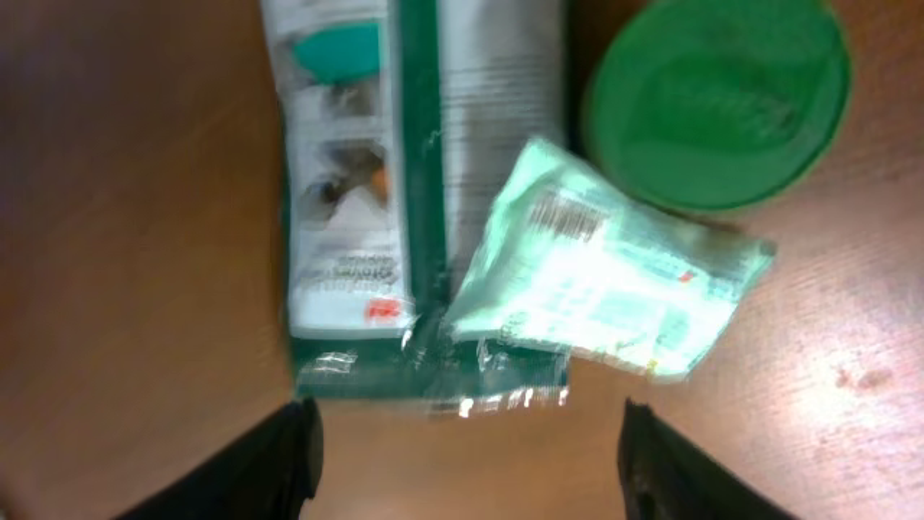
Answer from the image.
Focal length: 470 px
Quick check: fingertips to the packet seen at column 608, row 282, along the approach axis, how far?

roughly 0.088m

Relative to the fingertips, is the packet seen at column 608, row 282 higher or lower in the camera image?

higher

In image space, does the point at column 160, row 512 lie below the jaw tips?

yes

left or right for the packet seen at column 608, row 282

right

